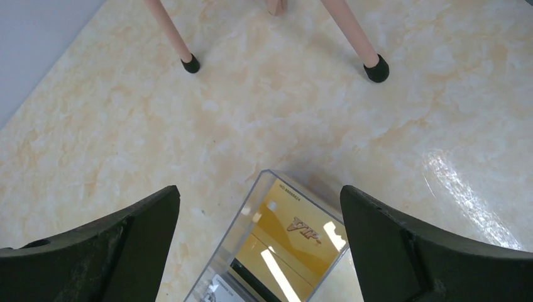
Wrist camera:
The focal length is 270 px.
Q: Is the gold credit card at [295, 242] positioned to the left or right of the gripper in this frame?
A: right
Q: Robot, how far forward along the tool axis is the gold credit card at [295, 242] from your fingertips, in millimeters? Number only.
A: 21
